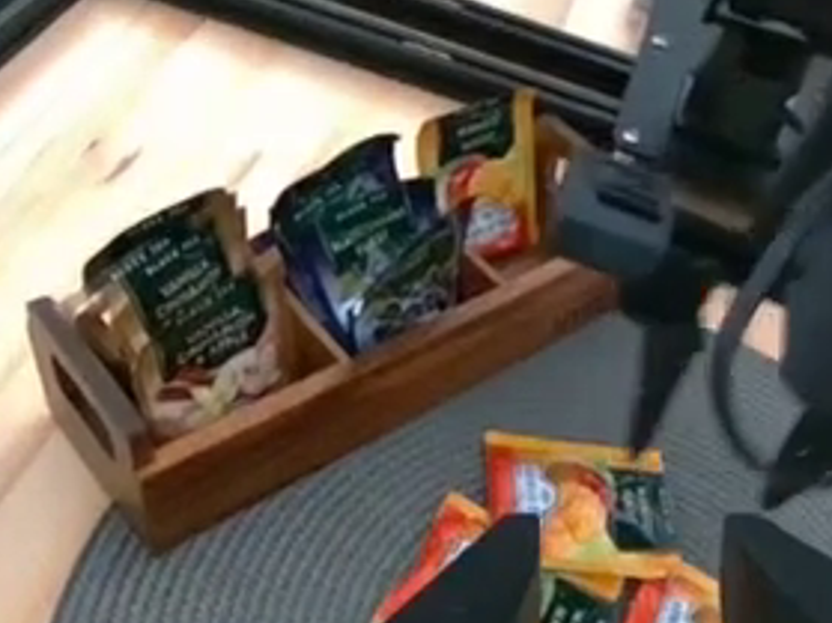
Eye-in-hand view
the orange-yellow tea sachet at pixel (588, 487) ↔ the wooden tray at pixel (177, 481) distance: 15.9 cm.
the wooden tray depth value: 31.3 cm.
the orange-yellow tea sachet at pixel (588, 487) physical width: 7.4 cm.
